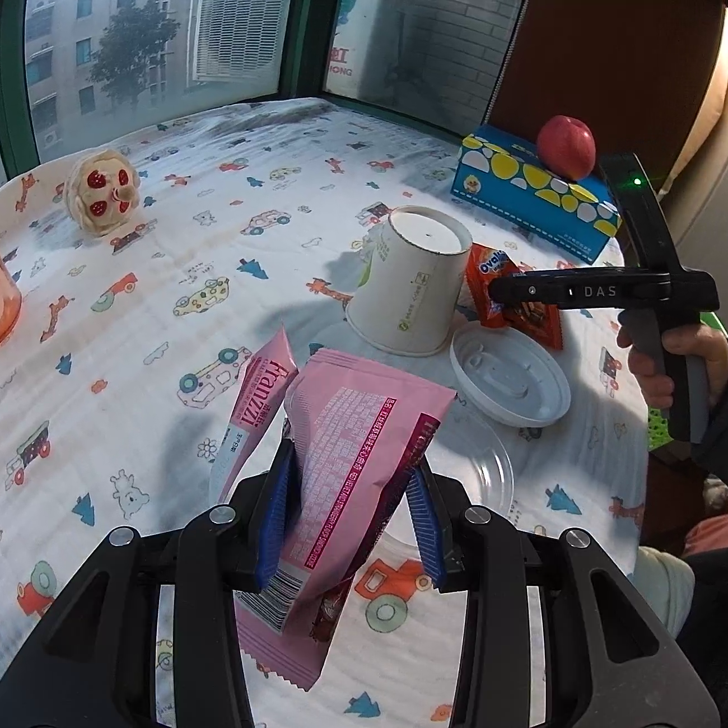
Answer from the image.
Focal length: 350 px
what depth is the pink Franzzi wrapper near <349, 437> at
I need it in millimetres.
103 mm
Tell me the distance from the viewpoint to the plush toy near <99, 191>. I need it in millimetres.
229 mm
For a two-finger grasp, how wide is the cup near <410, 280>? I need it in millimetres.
60 mm
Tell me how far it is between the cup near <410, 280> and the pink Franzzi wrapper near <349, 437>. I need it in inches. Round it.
5 in
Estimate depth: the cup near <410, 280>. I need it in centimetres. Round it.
19 cm
